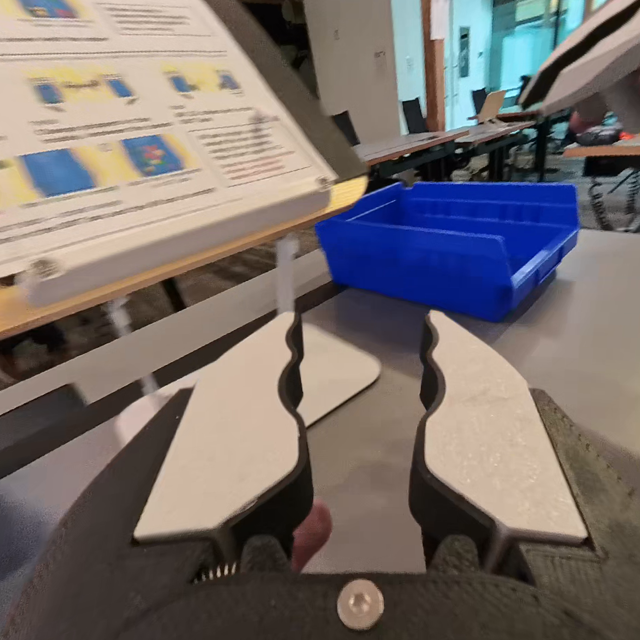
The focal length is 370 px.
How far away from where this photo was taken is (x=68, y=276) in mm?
215

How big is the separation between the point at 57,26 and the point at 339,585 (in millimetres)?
399

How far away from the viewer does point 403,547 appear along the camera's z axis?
208 mm

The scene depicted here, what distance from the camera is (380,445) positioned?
281mm

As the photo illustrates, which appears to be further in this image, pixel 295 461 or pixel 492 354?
pixel 492 354

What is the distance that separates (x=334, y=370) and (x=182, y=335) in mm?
248

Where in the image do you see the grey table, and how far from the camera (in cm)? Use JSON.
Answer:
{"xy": [639, 358], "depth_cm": 29.6}

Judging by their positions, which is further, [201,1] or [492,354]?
[201,1]

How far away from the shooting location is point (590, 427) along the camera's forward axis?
0.814 ft

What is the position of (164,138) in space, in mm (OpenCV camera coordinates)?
(-107, -128, 294)

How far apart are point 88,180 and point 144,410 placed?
0.217m

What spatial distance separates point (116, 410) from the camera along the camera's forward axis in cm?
40.2

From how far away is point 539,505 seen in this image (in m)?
0.058

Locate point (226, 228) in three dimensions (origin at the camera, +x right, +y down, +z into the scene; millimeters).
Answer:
(-59, -58, 263)

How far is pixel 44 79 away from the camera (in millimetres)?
282

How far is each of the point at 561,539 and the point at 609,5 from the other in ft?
1.093

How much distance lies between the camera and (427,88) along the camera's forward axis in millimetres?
4188

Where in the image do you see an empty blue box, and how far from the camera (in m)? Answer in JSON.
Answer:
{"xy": [447, 258], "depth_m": 0.394}
